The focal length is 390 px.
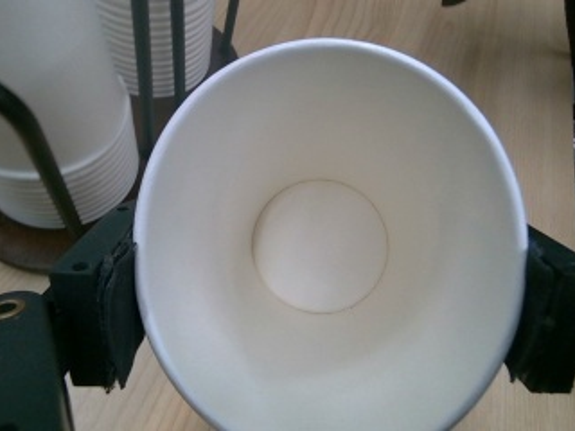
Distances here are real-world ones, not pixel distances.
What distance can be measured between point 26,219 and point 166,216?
5.36 inches

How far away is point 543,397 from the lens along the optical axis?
0.739 ft

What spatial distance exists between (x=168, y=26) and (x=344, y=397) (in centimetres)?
19.1

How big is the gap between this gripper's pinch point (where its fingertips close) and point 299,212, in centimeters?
2.2

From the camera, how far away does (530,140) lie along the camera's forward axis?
0.328 meters

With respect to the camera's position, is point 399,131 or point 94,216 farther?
point 94,216

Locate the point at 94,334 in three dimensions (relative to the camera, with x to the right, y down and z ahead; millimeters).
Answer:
(-35, 21, 68)

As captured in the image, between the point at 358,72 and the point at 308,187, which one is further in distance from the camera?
the point at 308,187

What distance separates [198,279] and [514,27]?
44.9 centimetres

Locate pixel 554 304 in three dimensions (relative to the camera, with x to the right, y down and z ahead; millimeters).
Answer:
(47, 16, 72)

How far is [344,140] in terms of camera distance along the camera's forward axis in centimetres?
10.6

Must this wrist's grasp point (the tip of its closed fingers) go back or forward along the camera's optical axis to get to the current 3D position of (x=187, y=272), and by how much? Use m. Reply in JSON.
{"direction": "back", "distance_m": 0.023}

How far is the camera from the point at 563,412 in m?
0.223

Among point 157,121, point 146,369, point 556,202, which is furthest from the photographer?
point 556,202

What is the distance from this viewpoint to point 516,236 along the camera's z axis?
79 millimetres

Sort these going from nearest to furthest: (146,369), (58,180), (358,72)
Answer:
(358,72)
(58,180)
(146,369)

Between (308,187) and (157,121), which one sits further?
(157,121)

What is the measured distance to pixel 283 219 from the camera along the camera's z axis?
135 millimetres

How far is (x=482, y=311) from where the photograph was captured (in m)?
0.083

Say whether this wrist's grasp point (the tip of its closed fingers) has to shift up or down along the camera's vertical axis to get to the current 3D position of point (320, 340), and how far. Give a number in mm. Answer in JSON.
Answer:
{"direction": "down", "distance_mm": 26}

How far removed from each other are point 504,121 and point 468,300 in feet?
0.974

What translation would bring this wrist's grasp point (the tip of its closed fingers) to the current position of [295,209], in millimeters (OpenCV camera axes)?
(0, -10, 20)

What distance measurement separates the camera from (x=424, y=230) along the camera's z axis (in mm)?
102

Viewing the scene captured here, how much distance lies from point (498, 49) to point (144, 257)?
1.354ft

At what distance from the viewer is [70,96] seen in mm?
134

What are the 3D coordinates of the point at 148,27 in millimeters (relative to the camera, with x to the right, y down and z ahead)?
(-55, -74, 149)

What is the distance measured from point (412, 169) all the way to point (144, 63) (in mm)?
123
